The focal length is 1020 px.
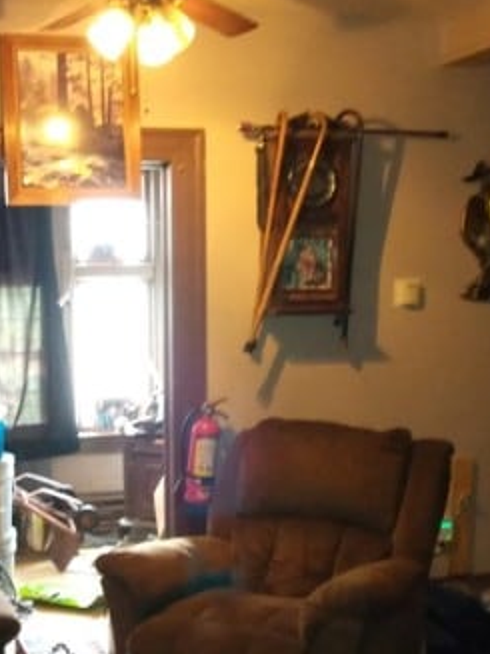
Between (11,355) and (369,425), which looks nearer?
(369,425)

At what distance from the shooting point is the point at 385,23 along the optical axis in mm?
4302

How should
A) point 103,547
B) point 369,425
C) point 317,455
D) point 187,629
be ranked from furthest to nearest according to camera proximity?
point 103,547 → point 369,425 → point 317,455 → point 187,629

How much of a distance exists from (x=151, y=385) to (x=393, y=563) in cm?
361

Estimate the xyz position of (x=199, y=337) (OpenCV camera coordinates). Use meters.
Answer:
(-0.19, 0.04, 4.13)

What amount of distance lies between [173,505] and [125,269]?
2786 millimetres

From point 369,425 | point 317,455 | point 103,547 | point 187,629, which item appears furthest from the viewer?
point 103,547

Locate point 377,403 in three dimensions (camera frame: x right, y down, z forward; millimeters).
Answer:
(559, 330, 4405)

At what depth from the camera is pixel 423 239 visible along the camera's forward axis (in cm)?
443

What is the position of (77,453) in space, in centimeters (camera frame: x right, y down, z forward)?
(-108, 81, 647)

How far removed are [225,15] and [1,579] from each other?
263 centimetres

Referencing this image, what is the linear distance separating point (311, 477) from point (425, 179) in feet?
4.85

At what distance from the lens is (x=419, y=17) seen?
4299 mm

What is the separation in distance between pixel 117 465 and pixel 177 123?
3095mm

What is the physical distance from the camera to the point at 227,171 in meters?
4.15

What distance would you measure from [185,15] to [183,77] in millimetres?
924

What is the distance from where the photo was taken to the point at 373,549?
3498 mm

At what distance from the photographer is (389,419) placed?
14.5ft

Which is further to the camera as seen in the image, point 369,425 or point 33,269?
point 33,269

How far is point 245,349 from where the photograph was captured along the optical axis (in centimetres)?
420

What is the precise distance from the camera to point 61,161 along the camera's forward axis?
3761 mm

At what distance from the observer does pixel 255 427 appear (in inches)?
155
